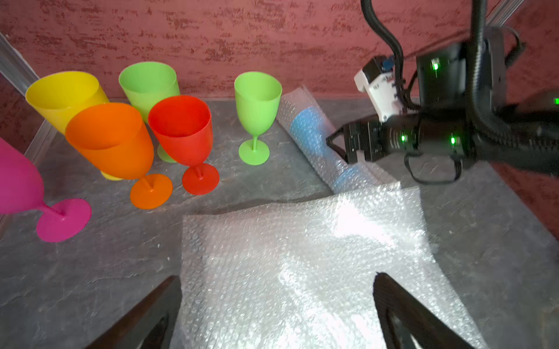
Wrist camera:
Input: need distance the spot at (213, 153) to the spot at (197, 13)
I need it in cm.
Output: ~28.0 centimeters
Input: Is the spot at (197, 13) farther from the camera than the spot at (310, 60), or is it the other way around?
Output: the spot at (310, 60)
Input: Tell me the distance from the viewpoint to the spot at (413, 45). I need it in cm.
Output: ~57.8 centimeters
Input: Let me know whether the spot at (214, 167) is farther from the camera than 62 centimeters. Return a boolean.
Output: false
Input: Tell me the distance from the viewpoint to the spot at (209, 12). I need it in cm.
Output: ~41.9 centimeters
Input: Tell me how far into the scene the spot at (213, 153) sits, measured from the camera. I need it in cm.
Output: ~46.0 centimeters
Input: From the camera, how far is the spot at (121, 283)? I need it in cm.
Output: ~30.4 centimeters
